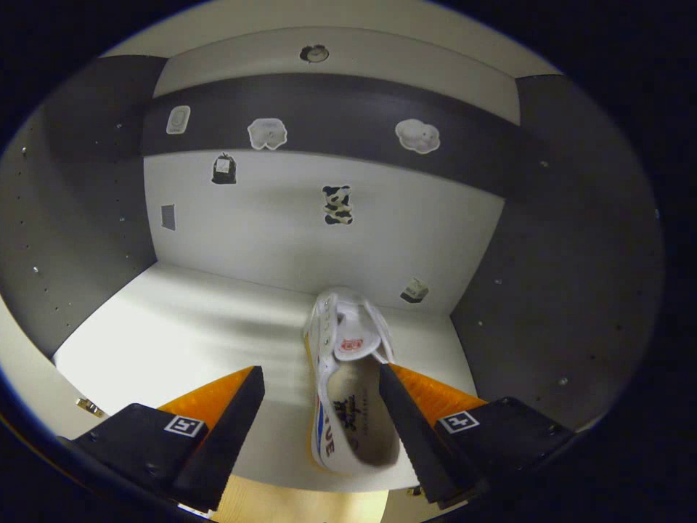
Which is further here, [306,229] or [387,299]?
[387,299]

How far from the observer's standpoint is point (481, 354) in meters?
0.22

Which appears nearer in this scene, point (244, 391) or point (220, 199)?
point (244, 391)

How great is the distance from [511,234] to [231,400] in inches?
11.89

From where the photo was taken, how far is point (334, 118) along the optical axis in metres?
0.19

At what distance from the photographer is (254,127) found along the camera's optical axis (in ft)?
0.65

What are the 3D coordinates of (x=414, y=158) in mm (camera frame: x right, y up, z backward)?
(72, 122, -215)

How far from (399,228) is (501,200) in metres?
0.14

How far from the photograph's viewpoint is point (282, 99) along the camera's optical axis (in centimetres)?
18.0

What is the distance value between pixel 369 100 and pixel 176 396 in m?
0.37

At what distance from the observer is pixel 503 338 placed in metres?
0.19

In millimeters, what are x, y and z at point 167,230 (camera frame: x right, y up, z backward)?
(-263, 55, -260)

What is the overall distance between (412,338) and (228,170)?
12.68 inches

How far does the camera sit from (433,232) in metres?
0.26

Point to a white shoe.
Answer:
(350, 414)

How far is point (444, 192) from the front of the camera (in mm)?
232

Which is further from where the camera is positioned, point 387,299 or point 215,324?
point 387,299

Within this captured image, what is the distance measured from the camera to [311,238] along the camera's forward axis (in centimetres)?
26.6
